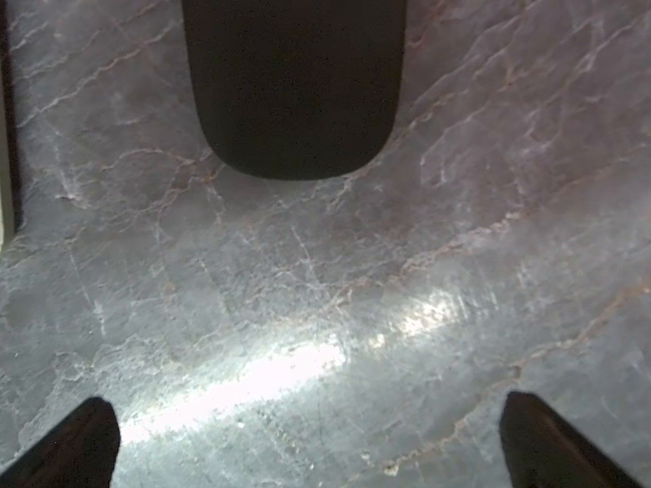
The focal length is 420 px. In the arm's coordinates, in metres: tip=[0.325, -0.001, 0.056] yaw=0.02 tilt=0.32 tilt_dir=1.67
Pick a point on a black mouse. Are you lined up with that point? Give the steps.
Black mouse: at (289, 14)
Spot straight below the gripper: (311, 323)
Error right in the picture ≈ -0.005 m
Error up in the picture ≈ 0.088 m
Picture right, in the arm's axes = (cos(yaw), sin(yaw)) = (cos(0.02), sin(0.02)) = (1.000, 0.020)
Picture up, in the arm's axes = (-sin(yaw), cos(yaw)) = (-0.020, 1.000)
Move = error right × picture right + error up × picture up = -0.005 × (1.000, 0.020) + 0.088 × (-0.020, 1.000) = (-0.007, 0.088) m
Goal = tip + move = (0.325, -0.001) + (-0.007, 0.088) = (0.318, 0.087) m
Length of the move = √((-0.007)² + 0.088²) = 0.088 m
Lined up (within 0.02 m)? 0.088 ≥ 0.02, so no
